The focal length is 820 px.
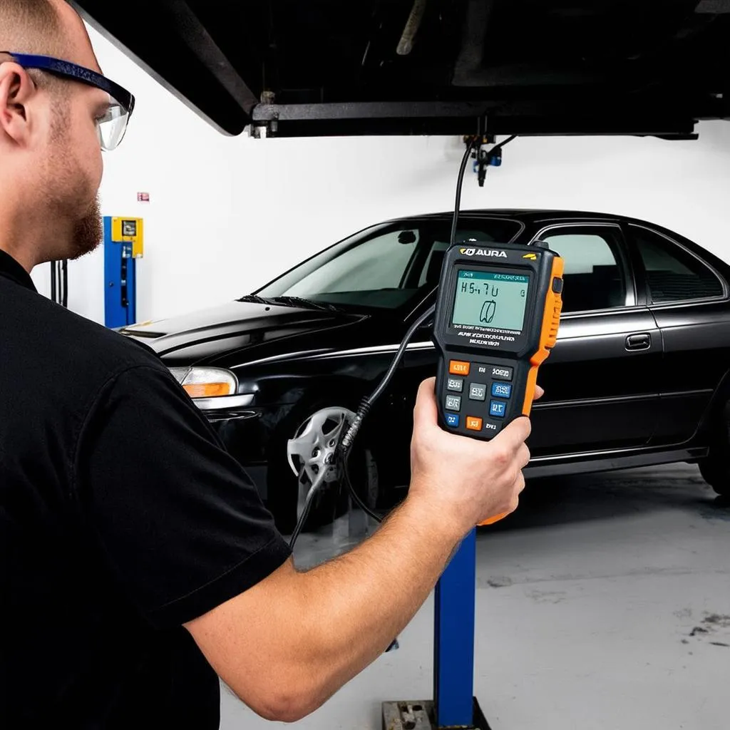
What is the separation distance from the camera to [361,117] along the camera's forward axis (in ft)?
5.99

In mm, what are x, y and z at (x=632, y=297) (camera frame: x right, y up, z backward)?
(1094, 275, -3334)

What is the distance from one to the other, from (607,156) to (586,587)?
4999 millimetres

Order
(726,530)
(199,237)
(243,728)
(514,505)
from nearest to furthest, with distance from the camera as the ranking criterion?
(514,505)
(243,728)
(726,530)
(199,237)

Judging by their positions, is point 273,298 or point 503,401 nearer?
point 503,401

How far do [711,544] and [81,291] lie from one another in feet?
17.3

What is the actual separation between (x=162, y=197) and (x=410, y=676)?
17.4 ft

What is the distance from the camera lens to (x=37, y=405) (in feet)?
1.94

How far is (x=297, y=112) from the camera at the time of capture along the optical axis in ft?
6.14

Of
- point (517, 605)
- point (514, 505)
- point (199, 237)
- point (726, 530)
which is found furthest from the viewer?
point (199, 237)

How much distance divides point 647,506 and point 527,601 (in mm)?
1234

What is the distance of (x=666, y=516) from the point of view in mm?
3494

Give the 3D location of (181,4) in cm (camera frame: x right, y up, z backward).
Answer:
(-32, 63, -142)

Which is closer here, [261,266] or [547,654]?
[547,654]

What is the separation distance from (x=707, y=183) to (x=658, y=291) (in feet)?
13.8

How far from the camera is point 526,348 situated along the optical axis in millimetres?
1027

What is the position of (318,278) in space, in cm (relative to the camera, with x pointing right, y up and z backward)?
(-21, 38, -360)

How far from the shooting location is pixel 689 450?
3.48 m

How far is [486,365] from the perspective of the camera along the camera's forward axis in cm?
106

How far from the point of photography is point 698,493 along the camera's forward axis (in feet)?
12.7

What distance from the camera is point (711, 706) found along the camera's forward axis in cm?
202

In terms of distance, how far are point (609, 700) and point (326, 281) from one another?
208cm
